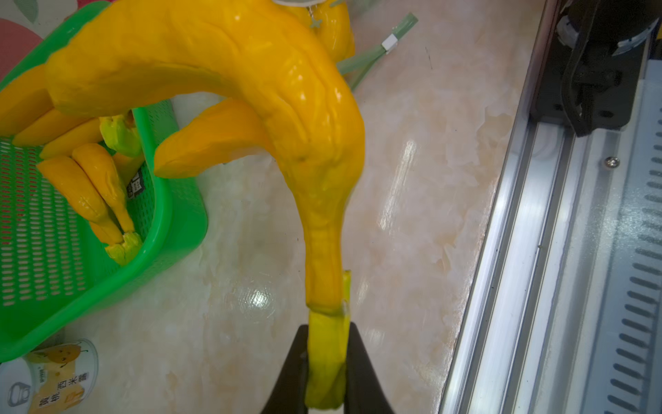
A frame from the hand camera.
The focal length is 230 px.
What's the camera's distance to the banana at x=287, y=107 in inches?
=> Approximately 2.1 inches.
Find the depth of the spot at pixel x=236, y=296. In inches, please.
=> Approximately 10.7 inches.
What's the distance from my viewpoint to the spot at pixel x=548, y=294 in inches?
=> Approximately 7.9 inches.
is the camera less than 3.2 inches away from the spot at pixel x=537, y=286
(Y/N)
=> N.
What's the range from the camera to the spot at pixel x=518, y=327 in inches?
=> Approximately 7.9 inches.
